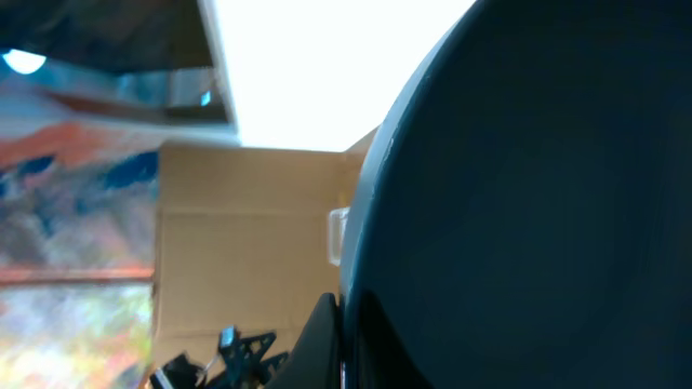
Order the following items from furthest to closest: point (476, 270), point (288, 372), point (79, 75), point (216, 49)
point (79, 75) → point (216, 49) → point (476, 270) → point (288, 372)

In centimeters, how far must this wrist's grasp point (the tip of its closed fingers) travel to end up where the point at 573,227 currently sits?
9.1

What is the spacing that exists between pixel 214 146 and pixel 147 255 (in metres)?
0.403

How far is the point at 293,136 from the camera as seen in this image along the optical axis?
1.100 meters

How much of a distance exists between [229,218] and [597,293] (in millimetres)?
1126

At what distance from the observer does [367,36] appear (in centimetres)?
48.1

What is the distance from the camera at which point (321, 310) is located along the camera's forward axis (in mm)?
80

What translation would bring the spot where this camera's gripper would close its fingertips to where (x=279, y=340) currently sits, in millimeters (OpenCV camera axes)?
(-211, 460, 1073)

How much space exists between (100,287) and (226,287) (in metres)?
0.371

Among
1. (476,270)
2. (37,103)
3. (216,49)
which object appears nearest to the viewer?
(476,270)

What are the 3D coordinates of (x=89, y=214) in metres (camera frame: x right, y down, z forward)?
(-0.775, 0.067, 1.064)

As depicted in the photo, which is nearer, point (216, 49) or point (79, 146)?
point (216, 49)

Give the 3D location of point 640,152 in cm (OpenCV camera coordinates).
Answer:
(10.6, -1.4, 12.4)

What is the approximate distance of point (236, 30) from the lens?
483 millimetres

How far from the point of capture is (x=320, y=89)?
69.3cm

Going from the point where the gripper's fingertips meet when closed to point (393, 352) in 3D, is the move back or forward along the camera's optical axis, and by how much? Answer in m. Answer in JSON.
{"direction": "back", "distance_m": 0.033}

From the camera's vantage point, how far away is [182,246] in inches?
43.84

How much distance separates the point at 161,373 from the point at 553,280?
27.52 inches

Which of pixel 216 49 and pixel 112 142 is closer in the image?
pixel 216 49

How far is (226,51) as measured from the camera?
1.795 feet

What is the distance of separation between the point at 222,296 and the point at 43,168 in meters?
0.658

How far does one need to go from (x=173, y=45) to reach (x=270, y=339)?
639mm

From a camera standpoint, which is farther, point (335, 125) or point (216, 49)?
point (335, 125)

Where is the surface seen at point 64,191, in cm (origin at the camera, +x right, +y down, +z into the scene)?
(-84.2, -0.3, 105.1)

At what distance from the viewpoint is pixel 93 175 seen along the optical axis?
107.2cm

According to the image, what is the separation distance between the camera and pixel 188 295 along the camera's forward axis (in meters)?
1.107

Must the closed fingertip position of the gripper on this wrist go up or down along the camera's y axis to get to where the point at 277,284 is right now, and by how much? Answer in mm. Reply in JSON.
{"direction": "down", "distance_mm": 274}
